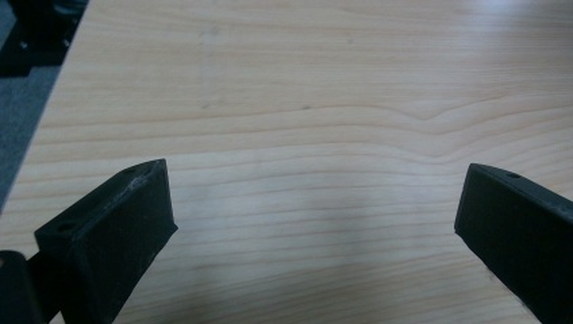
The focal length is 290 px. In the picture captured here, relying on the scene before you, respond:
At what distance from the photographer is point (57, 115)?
14.9cm

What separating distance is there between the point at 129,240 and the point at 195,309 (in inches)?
2.07

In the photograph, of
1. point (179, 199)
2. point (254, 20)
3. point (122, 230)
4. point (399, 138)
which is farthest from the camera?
point (254, 20)

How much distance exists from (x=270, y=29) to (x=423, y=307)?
18.2cm

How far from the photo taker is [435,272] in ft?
0.395

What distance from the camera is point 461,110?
0.170 meters

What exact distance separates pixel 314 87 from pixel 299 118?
0.026 metres

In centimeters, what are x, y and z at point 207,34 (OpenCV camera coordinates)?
(-5.2, -8.4, 19.2)

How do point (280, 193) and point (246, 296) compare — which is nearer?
point (246, 296)

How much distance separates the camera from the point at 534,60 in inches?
7.87

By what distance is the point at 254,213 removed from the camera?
0.423ft

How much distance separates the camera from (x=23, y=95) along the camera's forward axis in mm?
844

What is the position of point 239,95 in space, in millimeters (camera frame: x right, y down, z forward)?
(-26, -38, 165)

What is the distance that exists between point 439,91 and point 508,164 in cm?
5.6

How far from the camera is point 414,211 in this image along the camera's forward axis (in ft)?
0.441

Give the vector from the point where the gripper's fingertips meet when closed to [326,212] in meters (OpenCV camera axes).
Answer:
(0.008, 0.015, 0.018)

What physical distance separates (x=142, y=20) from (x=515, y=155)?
9.43 inches

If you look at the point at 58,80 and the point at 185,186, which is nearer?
the point at 185,186

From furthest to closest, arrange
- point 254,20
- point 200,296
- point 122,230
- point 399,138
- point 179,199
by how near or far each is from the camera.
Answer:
1. point 254,20
2. point 399,138
3. point 179,199
4. point 200,296
5. point 122,230

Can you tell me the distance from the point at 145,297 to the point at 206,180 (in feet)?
0.173

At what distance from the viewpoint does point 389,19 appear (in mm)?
214

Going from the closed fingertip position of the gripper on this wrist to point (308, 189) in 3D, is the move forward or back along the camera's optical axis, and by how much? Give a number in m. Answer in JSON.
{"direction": "forward", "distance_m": 0.024}

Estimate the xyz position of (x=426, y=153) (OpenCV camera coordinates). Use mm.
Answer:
(72, -5, 151)

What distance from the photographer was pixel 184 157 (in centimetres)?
14.1

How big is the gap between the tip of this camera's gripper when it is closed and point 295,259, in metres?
0.034

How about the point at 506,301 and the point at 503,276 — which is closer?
the point at 503,276

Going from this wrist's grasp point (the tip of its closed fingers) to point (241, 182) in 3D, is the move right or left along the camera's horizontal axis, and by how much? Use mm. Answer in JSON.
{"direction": "left", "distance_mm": 31}
